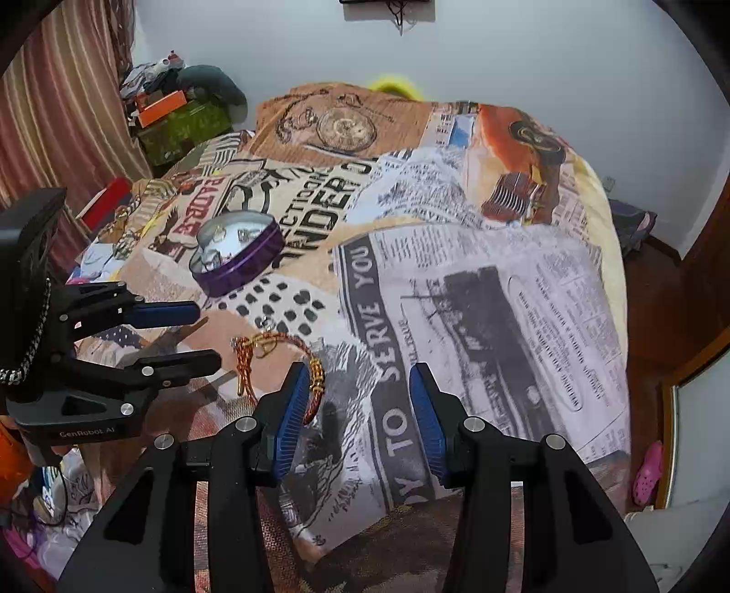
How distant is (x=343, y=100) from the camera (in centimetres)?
54.1

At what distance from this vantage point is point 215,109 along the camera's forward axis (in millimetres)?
1254

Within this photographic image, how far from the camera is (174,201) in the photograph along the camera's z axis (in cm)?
36.4

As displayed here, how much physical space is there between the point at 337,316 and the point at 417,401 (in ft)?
0.327

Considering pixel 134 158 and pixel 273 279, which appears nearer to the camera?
pixel 273 279

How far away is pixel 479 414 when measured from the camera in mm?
155

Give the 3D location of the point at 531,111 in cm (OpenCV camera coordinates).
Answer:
(82.8, -89.6, 90.1)

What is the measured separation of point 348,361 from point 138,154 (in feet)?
6.379

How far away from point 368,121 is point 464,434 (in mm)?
650

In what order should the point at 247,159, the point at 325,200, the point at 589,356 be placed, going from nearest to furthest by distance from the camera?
the point at 589,356 → the point at 325,200 → the point at 247,159

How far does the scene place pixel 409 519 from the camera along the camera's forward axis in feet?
0.367

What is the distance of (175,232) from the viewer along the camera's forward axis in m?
0.316

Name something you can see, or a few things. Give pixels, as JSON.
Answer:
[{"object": "curtain", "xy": [59, 105]}]

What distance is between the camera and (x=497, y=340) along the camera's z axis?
0.194 m

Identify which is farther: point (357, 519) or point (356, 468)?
point (356, 468)

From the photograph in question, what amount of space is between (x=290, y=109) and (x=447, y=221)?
50.1 centimetres

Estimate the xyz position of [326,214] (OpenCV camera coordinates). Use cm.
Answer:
(-3.2, -9.8, 30.6)

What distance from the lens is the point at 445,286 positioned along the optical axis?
0.227m
